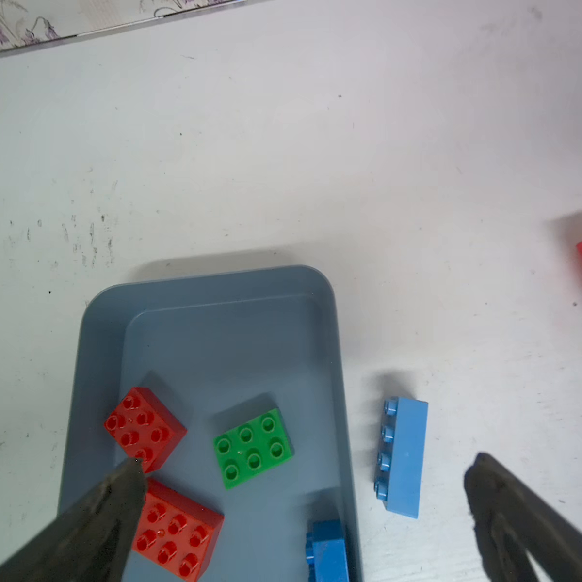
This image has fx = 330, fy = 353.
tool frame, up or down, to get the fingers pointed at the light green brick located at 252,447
In the gripper's frame, pointing straight at the light green brick located at 252,447 requires the gripper to move down.
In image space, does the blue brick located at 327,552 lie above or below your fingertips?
In the picture, the blue brick located at 327,552 is below the fingertips.
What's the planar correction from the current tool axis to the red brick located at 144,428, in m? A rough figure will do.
Aligning the claw with the red brick located at 144,428 in the gripper frame takes 0.12 m to the left and 0.10 m down.
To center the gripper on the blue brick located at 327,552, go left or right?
right
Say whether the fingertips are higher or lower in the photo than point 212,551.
In the photo, the fingertips appear higher than point 212,551.
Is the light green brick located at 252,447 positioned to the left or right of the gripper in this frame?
Hmm, left.
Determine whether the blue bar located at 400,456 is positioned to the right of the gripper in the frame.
yes
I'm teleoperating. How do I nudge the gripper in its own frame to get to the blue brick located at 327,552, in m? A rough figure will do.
The TCP reaches the blue brick located at 327,552 after a tool-frame translation of 0.01 m to the right, 0.13 m down and 0.04 m forward.
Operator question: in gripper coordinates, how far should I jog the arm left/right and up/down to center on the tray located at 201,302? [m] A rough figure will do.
The in-plane displacement from the gripper axis to the tray located at 201,302 amounts to 0.09 m to the left and 0.05 m down.
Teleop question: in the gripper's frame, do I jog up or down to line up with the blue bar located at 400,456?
To aim directly at the blue bar located at 400,456, the end effector must shift, in its own frame, down.
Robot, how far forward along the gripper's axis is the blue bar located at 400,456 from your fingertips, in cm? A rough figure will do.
The blue bar located at 400,456: 8 cm.
